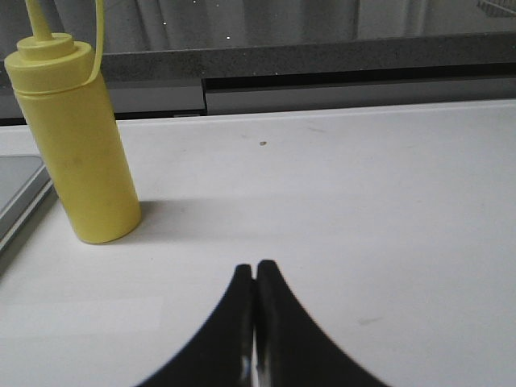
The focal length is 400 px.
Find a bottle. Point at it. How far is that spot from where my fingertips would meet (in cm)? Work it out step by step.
Where the fingertips would meet: pixel (265, 293), depth ≈ 11.7 cm
Bottle: pixel (75, 145), depth ≈ 29.6 cm
Ahead = object depth - fingertip depth = 29.6 - 11.7 = 17.9 cm
Right of the fingertips ≈ -13.6 cm
Down from the fingertips ≈ -6.1 cm
Total distance = √(ahead² + right² + down²) = √(17.9² + (-13.6)² + (-6.1)²) = 23.3 cm
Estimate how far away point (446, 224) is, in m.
0.353
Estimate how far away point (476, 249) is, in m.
0.326
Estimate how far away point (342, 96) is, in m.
0.569
